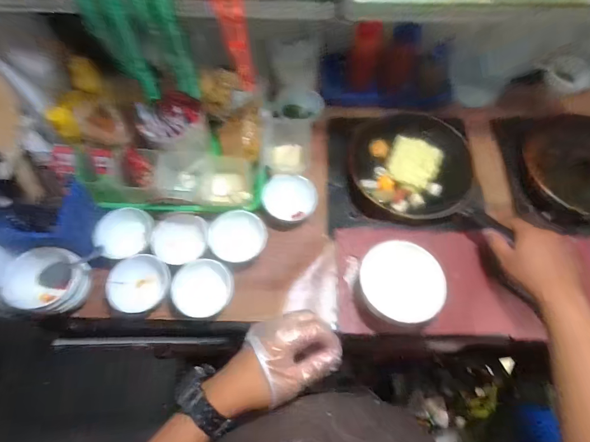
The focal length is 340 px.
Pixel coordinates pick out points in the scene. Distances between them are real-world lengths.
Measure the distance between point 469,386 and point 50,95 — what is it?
1.388m

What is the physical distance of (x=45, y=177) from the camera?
0.476 meters

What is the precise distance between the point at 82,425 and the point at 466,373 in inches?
44.21

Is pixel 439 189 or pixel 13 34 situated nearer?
pixel 13 34

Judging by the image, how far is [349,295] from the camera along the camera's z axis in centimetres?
59.2

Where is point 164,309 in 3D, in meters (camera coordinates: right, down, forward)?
(-0.219, 0.149, 0.573)

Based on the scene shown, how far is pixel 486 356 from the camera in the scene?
116.9 centimetres

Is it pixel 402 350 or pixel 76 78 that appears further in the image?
pixel 402 350

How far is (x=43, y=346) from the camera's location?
520 millimetres

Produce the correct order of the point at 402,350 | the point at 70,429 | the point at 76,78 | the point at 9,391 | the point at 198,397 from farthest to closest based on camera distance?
the point at 402,350, the point at 76,78, the point at 70,429, the point at 9,391, the point at 198,397

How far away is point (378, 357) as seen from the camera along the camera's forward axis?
1.212 meters

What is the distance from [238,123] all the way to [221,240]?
235mm

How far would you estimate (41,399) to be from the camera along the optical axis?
1.667 feet

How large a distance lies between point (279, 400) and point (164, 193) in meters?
0.392

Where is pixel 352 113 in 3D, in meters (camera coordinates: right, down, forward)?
(0.127, -0.235, 0.751)

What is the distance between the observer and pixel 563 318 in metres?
0.429

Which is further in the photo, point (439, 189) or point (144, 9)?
point (439, 189)

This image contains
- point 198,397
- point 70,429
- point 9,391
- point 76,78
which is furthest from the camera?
point 76,78

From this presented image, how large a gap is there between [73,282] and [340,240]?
1.434 ft

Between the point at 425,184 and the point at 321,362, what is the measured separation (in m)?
0.427

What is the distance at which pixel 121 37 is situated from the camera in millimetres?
423

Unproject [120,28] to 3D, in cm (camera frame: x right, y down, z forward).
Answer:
(-20.8, -23.0, 40.9)

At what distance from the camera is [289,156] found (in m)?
0.660
